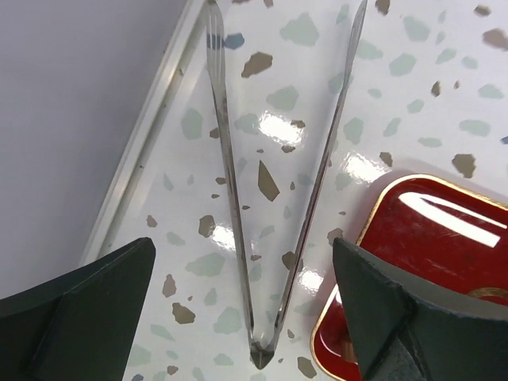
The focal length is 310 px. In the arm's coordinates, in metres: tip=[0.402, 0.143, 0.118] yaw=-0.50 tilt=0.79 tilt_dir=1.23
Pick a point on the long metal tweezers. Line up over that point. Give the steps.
Long metal tweezers: pixel (262, 355)
Spot straight below the gripper: (265, 215)
Gap right in the image ≈ -0.002 m
Gap up in the image ≈ -0.121 m
Image right, in the arm's axes = (cos(yaw), sin(yaw)) = (cos(-0.50), sin(-0.50)) = (0.878, -0.479)
Image up, in the arm's axes = (-sin(yaw), cos(yaw)) = (0.479, 0.878)
Move = gap right × image right + gap up × image up = -0.002 × (0.878, -0.479) + (-0.121) × (0.479, 0.878) = (-0.060, -0.105) m
Goal = tip + move = (0.402, 0.143) + (-0.060, -0.105) = (0.342, 0.038) m
Distance to move = √((-0.060)² + (-0.105)²) = 0.121 m
Lined up before the move (within 0.02 m)? 0.121 ≥ 0.02, so no
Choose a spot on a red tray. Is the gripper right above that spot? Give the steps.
Red tray: pixel (448, 230)
Spot straight below the gripper: (265, 215)
Gap right in the image ≈ 0.138 m
Gap up in the image ≈ -0.008 m
Image right, in the arm's axes = (cos(yaw), sin(yaw)) = (cos(-0.50), sin(-0.50)) = (0.878, -0.479)
Image up, in the arm's axes = (-sin(yaw), cos(yaw)) = (0.479, 0.878)
Move = gap right × image right + gap up × image up = 0.138 × (0.878, -0.479) + (-0.008) × (0.479, 0.878) = (0.117, -0.073) m
Goal = tip + move = (0.402, 0.143) + (0.117, -0.073) = (0.519, 0.070) m
Distance to move = √(0.117² + (-0.073)²) = 0.138 m
Lined up (within 0.02 m)? 0.138 ≥ 0.02, so no
